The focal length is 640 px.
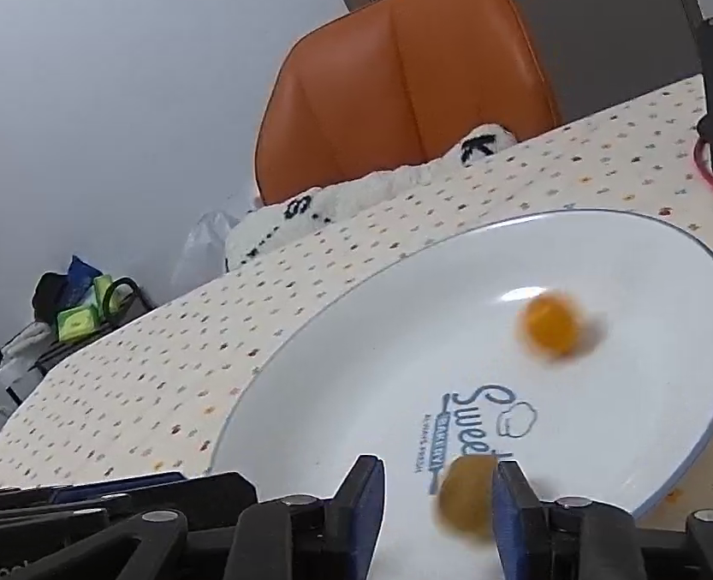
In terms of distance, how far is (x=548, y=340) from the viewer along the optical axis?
241 mm

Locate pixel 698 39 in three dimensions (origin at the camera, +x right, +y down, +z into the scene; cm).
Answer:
(19.9, -15.4, 32.2)

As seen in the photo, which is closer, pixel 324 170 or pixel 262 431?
pixel 262 431

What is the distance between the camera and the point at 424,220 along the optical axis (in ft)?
1.514

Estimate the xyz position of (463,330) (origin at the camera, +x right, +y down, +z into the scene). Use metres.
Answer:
(0.049, 0.018, 0.290)

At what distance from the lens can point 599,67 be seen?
1.571 m

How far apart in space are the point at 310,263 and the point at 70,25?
1612mm

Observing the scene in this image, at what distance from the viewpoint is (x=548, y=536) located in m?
0.092

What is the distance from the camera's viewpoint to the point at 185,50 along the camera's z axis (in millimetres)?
1678

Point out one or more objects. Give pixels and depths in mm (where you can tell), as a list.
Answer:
- blurred brown fruit (466, 496)
- orange fruit (549, 325): 239 mm
- plate (331, 423): 280 mm

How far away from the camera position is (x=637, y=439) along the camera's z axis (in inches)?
7.42

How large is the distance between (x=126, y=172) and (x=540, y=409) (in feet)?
6.101

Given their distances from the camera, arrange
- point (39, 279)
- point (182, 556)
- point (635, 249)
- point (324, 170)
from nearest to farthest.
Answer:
point (182, 556) < point (635, 249) < point (324, 170) < point (39, 279)

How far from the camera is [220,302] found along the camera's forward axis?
0.536 meters

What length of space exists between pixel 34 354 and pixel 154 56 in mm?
1041

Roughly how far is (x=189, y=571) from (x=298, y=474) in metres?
0.175

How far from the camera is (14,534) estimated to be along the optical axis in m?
0.110

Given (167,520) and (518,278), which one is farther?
(518,278)
